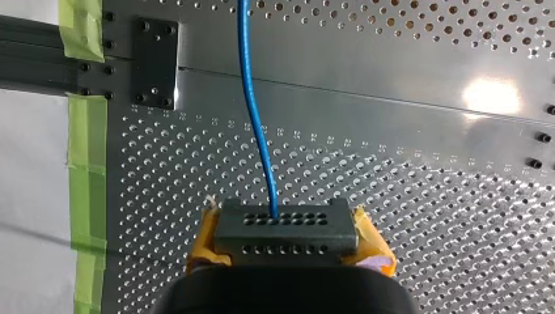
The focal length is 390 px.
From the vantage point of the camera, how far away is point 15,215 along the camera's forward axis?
0.545 meters

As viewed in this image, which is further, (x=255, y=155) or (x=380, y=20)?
(x=255, y=155)

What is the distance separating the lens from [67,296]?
1.871 feet

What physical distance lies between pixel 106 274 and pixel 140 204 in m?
0.121

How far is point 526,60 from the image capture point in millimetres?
412

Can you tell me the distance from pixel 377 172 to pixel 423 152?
55 mm

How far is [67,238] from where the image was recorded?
0.542 m

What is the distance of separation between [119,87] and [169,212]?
166 millimetres

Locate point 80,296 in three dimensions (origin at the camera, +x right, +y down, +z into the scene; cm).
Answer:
(-28.3, 18.3, 56.5)

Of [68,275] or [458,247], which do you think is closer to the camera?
[458,247]

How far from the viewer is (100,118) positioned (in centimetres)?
48.7

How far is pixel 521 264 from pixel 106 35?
56.1 centimetres

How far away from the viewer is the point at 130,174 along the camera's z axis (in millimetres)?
503

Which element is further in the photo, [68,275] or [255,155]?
[68,275]

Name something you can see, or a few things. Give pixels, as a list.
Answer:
- dark connector [286,229]

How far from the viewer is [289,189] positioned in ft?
1.583

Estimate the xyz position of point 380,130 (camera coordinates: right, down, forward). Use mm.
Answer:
(115, -43, 450)

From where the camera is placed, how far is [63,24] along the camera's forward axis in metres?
0.454
